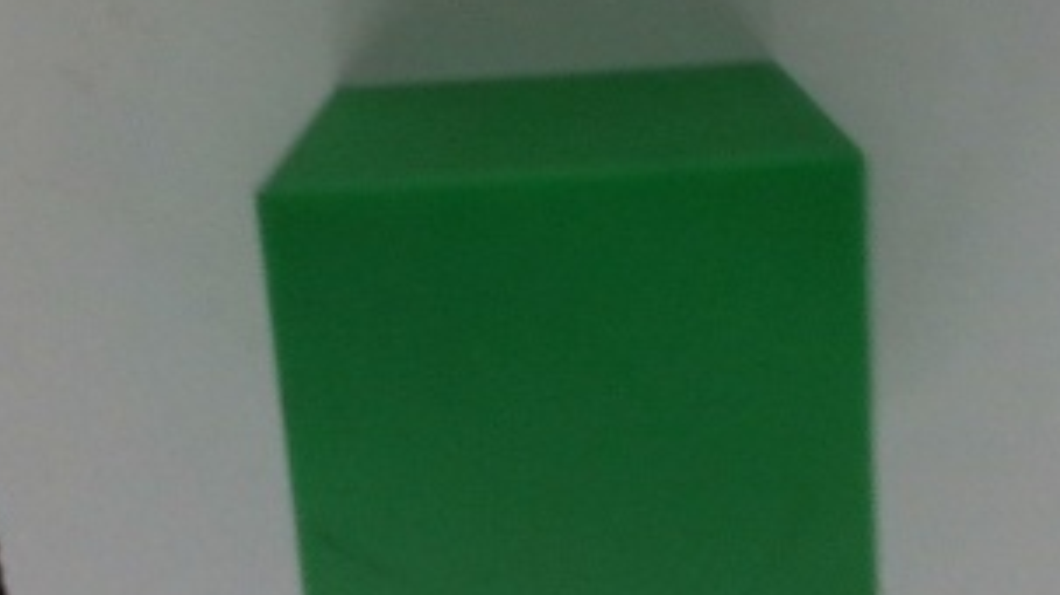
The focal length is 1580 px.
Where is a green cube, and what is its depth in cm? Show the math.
Location: (568, 264)
Endpoints: (284, 418), (867, 379)
Size in the image = √((867 - 284)² + (418 - 379)²) = 584 px
Actual size ≈ 5.1 cm
Depth = focal length × actual size / size in the image = 1580 × 5.1 / 584 = 13.8 cm
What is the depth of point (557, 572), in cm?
13.6
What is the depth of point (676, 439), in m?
0.134
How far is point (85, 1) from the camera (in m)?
0.172
